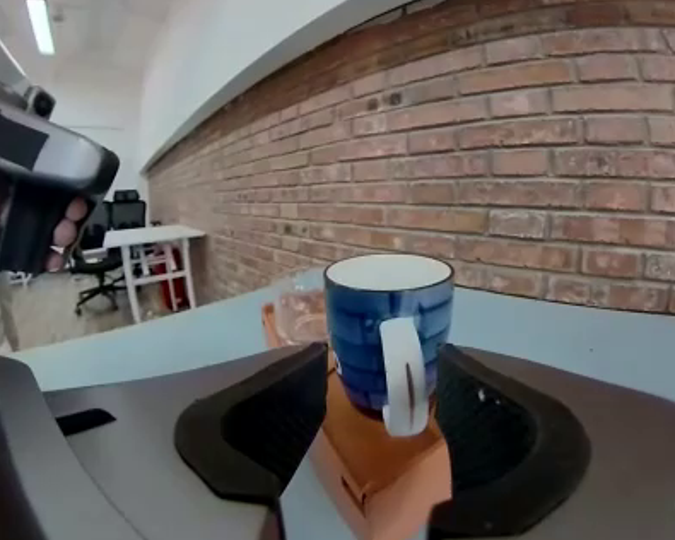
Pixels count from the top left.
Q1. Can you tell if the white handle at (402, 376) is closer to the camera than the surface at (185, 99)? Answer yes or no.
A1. yes

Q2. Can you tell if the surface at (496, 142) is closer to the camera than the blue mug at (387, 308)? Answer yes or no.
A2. no

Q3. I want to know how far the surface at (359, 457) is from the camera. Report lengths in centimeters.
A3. Estimated at 12.7 centimeters.

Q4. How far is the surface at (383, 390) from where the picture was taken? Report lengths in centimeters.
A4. The camera is 13.4 centimeters from the surface at (383, 390).

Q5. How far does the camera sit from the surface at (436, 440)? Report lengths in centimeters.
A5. Estimated at 12.7 centimeters.

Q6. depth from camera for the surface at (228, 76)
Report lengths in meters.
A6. Roughly 0.809 meters from the viewpoint.

